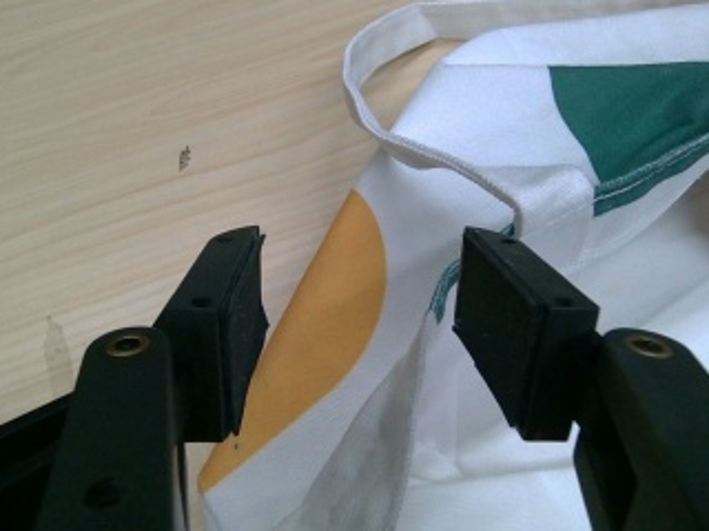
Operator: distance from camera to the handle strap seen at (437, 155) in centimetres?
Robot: 14.6cm.
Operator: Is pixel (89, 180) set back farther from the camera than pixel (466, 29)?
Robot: No.
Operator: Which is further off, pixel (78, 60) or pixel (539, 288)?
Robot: Pixel (78, 60).
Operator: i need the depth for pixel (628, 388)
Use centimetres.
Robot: 6.6cm.
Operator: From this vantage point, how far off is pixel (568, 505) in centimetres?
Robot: 17.0cm.
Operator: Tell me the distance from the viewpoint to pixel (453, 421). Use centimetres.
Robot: 19.3cm.
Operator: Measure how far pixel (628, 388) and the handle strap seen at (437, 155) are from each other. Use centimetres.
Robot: 9.5cm.
